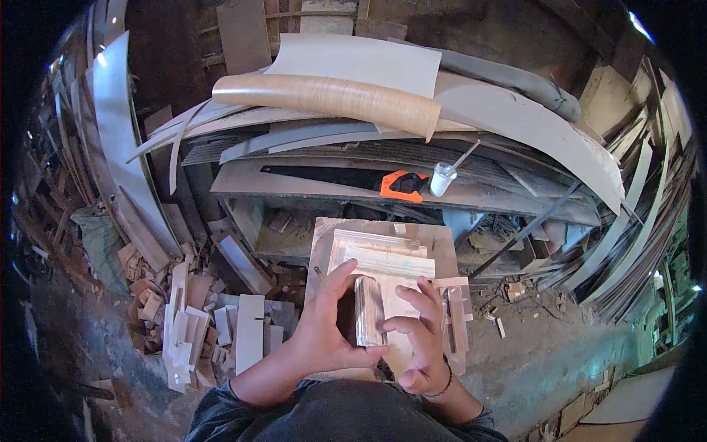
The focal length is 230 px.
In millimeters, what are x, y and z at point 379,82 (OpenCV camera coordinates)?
(53, -378, 500)

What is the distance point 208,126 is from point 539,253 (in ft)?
5.347

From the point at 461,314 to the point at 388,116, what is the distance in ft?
1.592

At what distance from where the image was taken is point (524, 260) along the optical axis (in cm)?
109.7

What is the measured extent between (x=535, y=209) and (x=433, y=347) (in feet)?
2.639

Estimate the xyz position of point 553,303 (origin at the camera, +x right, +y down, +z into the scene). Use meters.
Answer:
(1.901, 0.736, 1.506)

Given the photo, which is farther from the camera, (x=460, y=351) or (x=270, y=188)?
(x=270, y=188)

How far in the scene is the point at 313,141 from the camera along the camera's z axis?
50.3 cm

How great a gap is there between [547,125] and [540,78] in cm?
33.1

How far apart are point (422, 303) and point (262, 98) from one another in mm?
489

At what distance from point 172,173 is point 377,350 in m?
0.599

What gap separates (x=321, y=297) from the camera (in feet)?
0.749

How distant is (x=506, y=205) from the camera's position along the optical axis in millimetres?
707

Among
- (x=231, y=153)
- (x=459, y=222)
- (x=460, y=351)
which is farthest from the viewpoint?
(x=459, y=222)

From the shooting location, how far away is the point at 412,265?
0.537 metres

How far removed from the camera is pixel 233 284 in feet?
4.176

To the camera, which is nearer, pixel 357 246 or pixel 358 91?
pixel 358 91

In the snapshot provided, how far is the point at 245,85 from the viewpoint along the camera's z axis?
38.7cm

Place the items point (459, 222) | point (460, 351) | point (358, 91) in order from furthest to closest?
point (459, 222) > point (460, 351) > point (358, 91)

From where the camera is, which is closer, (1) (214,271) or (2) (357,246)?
(2) (357,246)

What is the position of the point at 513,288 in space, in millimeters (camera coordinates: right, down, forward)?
(1302, 512, 1538)

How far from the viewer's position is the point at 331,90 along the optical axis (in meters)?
0.372

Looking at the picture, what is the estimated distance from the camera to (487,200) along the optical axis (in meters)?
0.701
